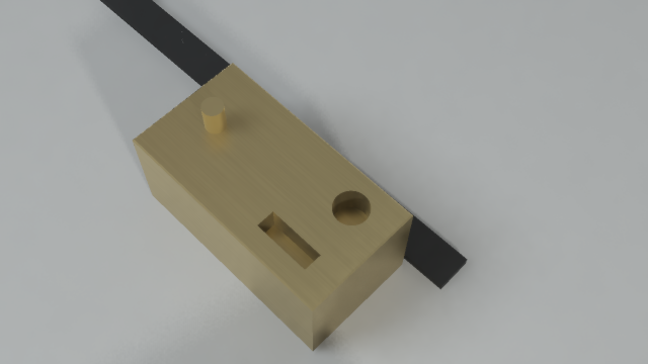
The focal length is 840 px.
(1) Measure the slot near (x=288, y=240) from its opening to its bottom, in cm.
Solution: 0.8 cm
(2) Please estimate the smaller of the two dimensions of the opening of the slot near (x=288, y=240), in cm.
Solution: 0.6 cm
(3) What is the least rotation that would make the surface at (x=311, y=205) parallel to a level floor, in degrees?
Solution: 0 degrees
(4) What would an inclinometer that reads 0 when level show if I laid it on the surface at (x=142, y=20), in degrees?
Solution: 0 degrees
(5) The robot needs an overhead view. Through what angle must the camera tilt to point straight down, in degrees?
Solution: 29 degrees
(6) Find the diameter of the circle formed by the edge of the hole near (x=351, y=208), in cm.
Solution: 1.1 cm
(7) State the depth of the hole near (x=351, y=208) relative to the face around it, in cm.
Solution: 1.0 cm
